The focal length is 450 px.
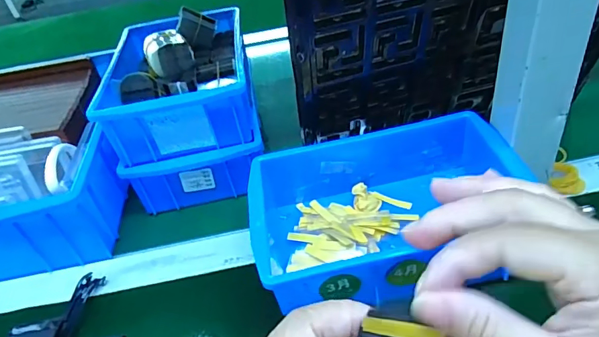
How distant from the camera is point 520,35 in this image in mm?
301

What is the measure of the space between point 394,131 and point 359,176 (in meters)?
0.052

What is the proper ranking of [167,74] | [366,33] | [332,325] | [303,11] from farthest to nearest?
[167,74] > [366,33] > [303,11] > [332,325]

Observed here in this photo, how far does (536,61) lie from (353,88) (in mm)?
143

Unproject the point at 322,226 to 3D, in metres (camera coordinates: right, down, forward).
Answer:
(0.020, 0.049, 0.386)

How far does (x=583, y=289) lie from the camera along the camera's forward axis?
0.472 ft

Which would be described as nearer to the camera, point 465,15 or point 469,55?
point 465,15

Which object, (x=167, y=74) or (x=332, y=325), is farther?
(x=167, y=74)

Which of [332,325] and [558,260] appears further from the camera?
[332,325]

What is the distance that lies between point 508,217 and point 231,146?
0.280 m

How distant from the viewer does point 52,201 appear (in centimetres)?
35.7

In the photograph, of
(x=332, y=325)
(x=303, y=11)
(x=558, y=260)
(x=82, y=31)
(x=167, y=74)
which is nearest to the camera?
(x=558, y=260)

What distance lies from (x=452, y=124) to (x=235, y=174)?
0.667 feet

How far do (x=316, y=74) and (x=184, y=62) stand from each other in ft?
0.506

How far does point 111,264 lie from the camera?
40.6cm

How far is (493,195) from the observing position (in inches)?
7.18

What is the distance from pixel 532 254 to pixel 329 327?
0.256ft

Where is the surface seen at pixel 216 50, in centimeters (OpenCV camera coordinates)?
(-9.1, -13.0, 49.9)

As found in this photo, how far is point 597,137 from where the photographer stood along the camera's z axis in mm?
992

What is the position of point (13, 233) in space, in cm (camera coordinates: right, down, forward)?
(-23.5, 5.4, 37.8)

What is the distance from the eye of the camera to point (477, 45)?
384mm

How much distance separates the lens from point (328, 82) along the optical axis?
37.0 cm

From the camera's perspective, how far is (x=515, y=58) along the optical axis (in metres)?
0.313
